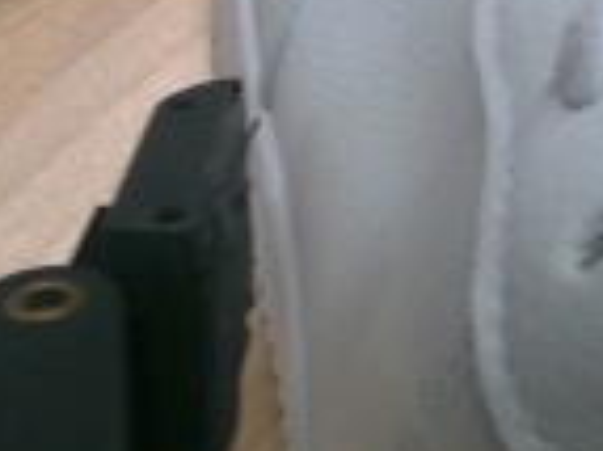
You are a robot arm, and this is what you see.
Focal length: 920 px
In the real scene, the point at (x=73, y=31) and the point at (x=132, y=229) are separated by 3.8 inches, point to point.
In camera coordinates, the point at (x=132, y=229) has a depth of 3.3 inches.
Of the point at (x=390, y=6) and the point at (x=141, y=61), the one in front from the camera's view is the point at (x=390, y=6).
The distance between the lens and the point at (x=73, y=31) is 6.6 inches.
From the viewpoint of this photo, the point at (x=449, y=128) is 3.3 inches away.
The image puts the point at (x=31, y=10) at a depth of 6.6 inches.
